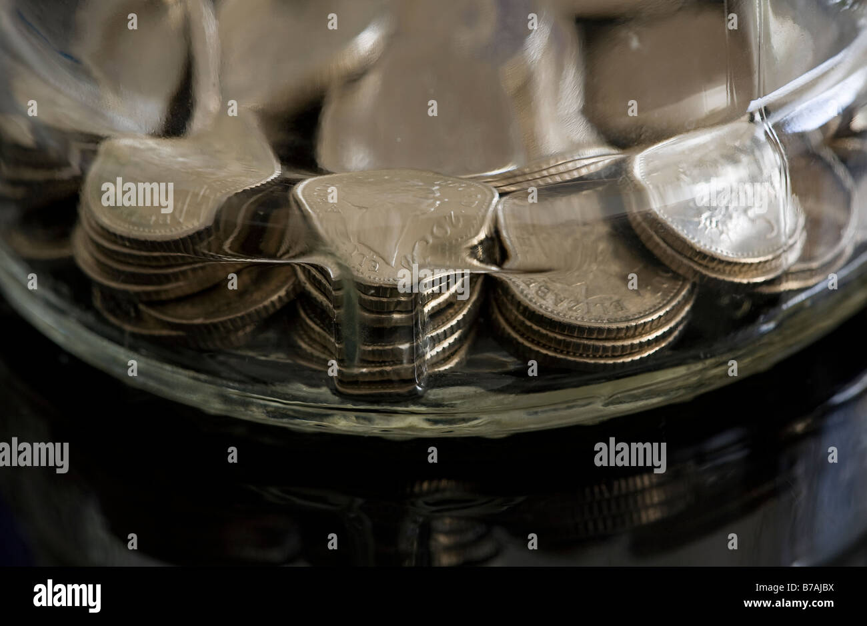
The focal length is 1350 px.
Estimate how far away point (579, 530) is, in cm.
13.1
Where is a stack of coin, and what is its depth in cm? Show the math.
Position in the image: (187, 234)
Endpoints: (129, 331), (253, 121)
Size in pixels = √((253 − 129)² + (331 − 121)²) = 244 px
Physical size ≈ 2.5 cm
Distance = focal length × physical size ÷ size in pixels = 1350 × 2.5 ÷ 244 = 13.8 cm
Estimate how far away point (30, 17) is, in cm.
14.8
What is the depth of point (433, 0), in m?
0.17
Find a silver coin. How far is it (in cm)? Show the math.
Position in the image: (395, 222)
Endpoints: (306, 219), (491, 224)
Size in pixels = √((491 − 306)² + (224 − 219)²) = 185 px
Physical size ≈ 1.7 cm
Distance = focal length × physical size ÷ size in pixels = 1350 × 1.7 ÷ 185 = 12.4 cm
